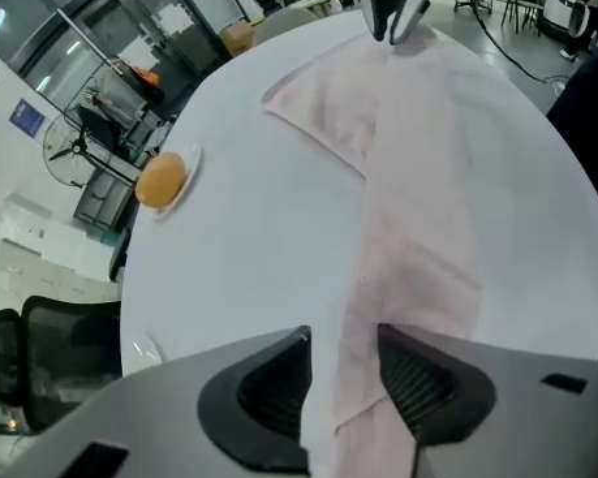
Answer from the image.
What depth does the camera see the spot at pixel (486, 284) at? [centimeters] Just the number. 9.8
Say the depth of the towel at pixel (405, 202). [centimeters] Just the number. 13.9
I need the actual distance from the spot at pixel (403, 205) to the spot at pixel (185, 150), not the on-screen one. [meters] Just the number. 0.415
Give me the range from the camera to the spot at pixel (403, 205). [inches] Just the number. 5.5
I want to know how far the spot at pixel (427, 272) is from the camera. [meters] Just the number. 0.118
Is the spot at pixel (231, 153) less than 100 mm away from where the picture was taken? Nope
